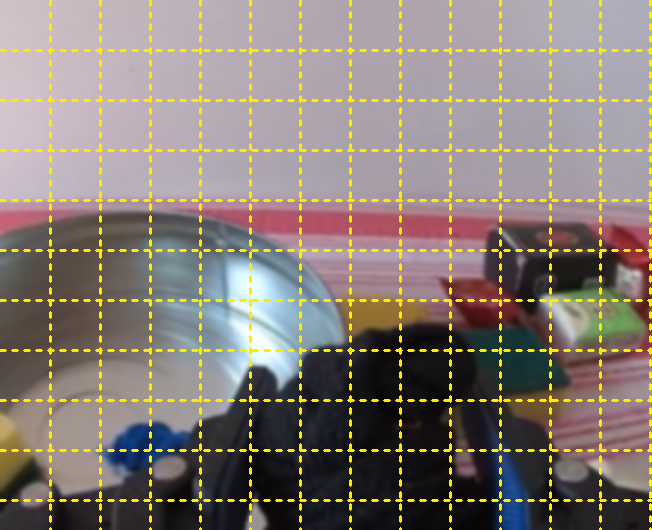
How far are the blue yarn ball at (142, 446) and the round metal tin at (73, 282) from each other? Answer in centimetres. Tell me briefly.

Close to 15.8 cm.

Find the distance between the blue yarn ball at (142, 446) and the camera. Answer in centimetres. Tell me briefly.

Somewhere near 18.2 cm.

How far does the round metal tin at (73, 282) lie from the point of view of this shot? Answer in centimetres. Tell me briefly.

That's 29.1 cm.

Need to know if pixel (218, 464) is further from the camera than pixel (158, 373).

nope

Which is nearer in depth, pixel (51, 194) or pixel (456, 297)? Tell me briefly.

Pixel (456, 297) is in front.

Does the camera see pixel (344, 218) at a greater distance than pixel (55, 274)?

yep

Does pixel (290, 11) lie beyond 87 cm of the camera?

nope

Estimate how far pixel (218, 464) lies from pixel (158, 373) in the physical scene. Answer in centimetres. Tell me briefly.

roughly 19.8 cm

